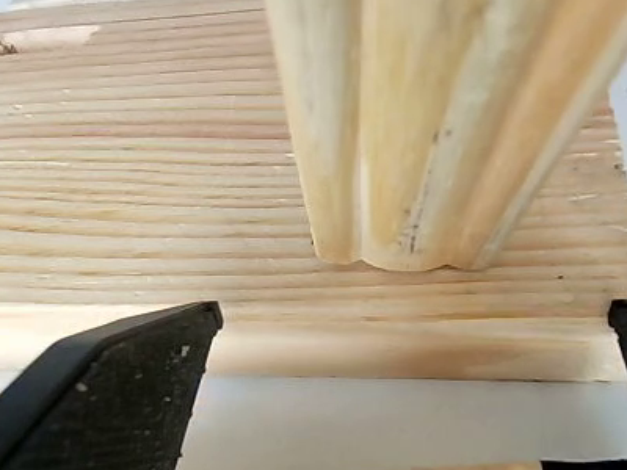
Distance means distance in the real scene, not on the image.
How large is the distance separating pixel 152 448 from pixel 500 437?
0.068m

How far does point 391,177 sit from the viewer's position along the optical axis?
0.285ft

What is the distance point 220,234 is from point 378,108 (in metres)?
0.061

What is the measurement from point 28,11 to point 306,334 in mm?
186

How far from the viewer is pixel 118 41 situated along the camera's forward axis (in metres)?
0.189

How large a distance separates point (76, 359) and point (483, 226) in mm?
73

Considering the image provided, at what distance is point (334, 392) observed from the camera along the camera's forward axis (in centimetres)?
11.3

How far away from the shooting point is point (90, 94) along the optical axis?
0.558ft

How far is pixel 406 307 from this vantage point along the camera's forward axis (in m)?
0.101

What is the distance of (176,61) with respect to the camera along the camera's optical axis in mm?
174

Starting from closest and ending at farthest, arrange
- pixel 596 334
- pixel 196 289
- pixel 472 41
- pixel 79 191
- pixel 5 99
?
pixel 472 41 → pixel 596 334 → pixel 196 289 → pixel 79 191 → pixel 5 99

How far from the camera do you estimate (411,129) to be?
0.250 feet

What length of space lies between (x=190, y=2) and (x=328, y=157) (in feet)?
0.460

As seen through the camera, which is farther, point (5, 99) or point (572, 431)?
point (5, 99)

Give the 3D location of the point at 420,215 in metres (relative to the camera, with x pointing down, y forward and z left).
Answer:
(-0.004, 0.093, -0.021)

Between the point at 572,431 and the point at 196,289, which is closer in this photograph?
the point at 572,431

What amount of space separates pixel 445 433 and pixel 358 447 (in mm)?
20

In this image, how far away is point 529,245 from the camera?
0.342 ft

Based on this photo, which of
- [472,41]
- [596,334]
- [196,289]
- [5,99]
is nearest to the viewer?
[472,41]

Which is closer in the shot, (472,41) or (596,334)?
(472,41)

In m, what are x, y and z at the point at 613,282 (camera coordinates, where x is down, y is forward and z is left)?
(0.010, 0.094, -0.065)

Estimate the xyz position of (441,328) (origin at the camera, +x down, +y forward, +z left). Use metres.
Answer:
(0.020, 0.097, -0.027)

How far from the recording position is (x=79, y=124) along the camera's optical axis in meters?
0.161
